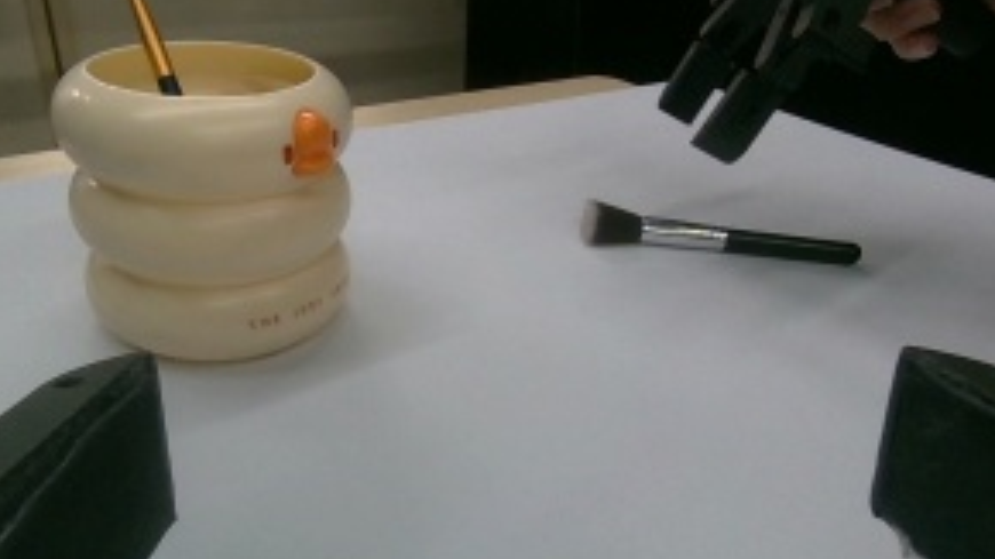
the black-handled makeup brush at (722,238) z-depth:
39.3 cm.
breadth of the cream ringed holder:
9.6 cm.
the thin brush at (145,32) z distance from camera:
28.0 cm.
